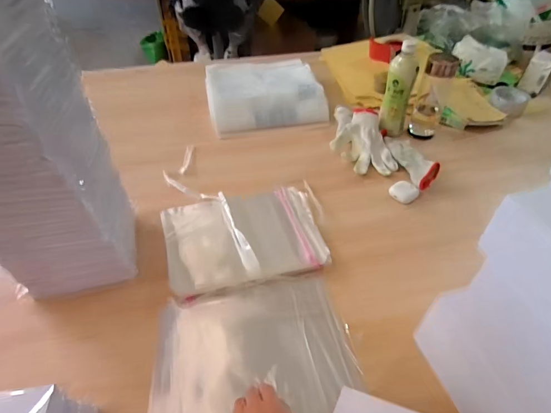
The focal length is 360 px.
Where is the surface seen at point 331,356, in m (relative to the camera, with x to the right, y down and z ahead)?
(0.077, 0.207, 0.492)

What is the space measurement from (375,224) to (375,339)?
0.21 meters

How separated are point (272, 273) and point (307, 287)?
60mm

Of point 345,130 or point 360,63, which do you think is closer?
point 345,130

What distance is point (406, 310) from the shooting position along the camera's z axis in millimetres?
548

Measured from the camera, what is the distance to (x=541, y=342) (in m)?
0.31

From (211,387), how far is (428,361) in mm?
292

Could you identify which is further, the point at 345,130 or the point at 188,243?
the point at 345,130

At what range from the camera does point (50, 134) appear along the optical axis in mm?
382

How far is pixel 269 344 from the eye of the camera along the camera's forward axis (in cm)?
50.8

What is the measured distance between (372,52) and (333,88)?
0.21 meters

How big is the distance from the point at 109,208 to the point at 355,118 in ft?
1.93

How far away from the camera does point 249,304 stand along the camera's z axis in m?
0.54

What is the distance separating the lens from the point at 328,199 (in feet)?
2.31

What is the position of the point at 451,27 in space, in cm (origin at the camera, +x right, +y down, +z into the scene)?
(56.5, -57.4, 115.0)

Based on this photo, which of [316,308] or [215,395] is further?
[316,308]

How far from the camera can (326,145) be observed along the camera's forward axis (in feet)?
2.73

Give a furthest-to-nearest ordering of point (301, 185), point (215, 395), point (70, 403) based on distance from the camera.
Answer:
1. point (301, 185)
2. point (215, 395)
3. point (70, 403)

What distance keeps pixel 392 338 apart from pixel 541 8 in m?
1.18

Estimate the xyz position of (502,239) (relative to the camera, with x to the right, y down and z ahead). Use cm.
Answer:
(21.0, 3.0, 33.1)

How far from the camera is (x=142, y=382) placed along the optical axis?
0.52 metres

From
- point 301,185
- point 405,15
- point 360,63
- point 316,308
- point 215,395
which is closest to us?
point 215,395

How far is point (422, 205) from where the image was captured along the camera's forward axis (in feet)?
2.28
